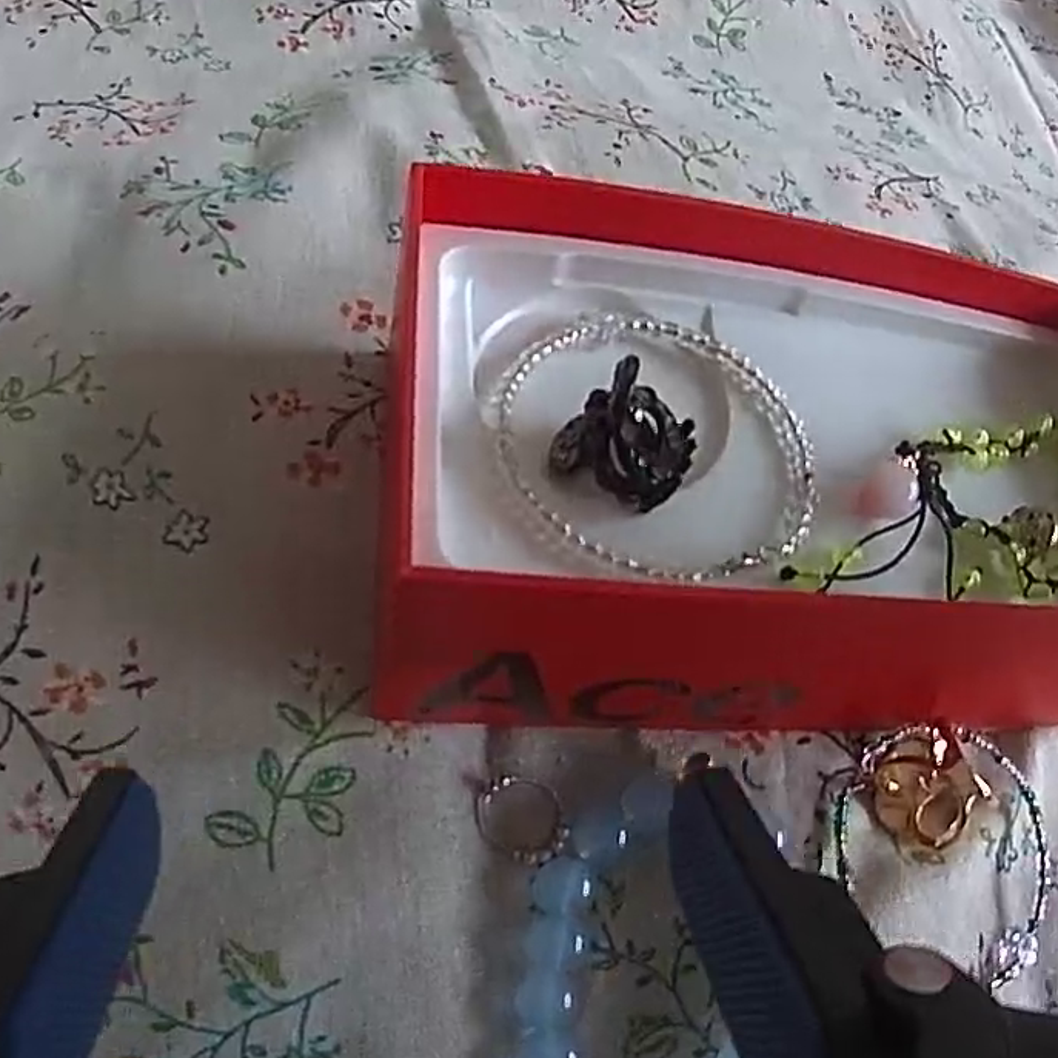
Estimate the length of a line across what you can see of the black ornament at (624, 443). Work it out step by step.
True size ≈ 2.2 cm
Endpoints: (583, 407), (678, 492)
Size in pixels = sqrt((678 - 583)^2 + (492 - 407)^2) = 127 px
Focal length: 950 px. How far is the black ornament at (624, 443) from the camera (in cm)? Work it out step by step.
Depth = focal length * true size / size in pixels = 950 * 2.2 / 127 = 16.5 cm
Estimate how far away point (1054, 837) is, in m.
0.177
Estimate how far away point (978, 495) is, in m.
0.175
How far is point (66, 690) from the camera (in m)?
0.170
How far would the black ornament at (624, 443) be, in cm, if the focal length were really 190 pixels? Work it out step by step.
Depth = focal length * true size / size in pixels = 190 * 2.2 / 127 = 3.3 cm
